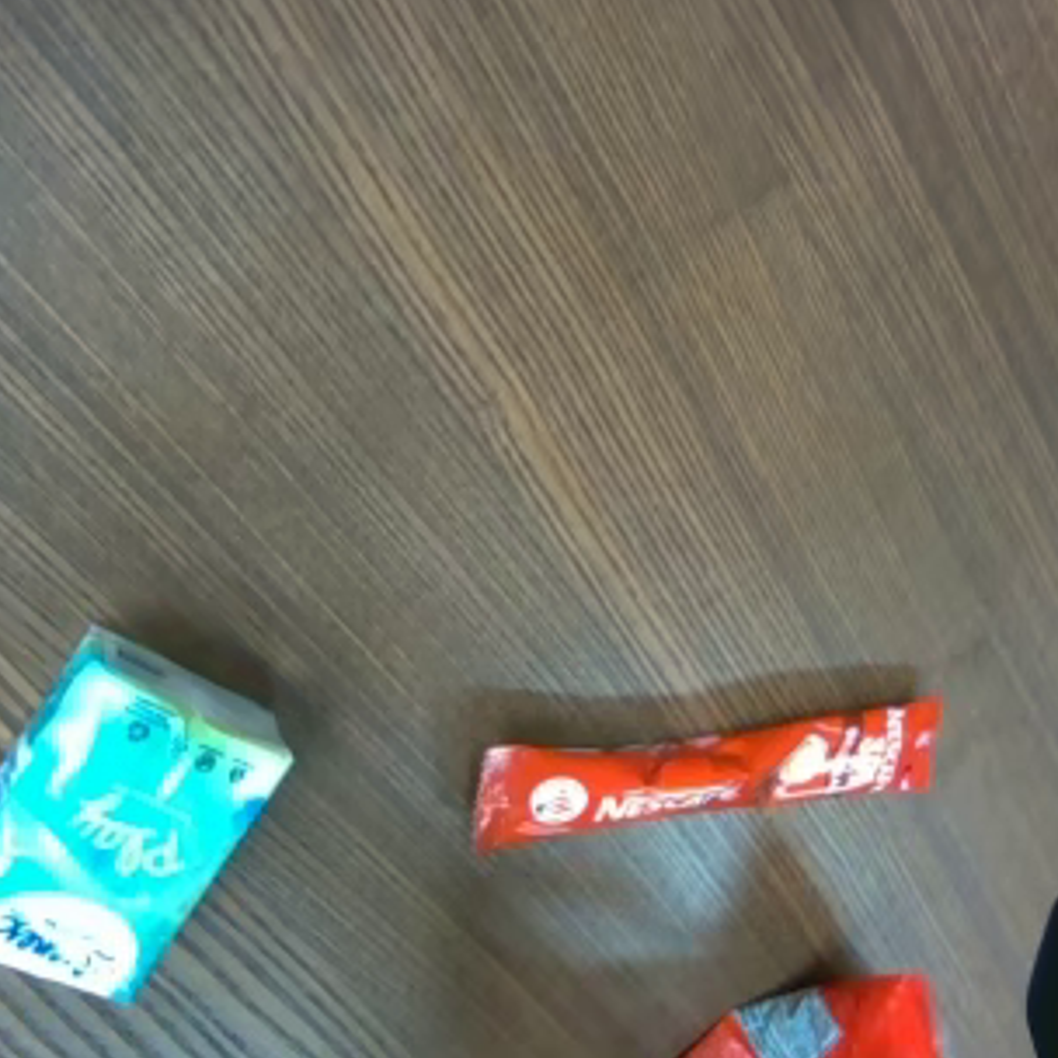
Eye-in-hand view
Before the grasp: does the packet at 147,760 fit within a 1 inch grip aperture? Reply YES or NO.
NO.
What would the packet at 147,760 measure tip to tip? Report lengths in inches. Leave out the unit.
2.9
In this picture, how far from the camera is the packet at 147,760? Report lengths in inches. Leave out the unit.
9.6
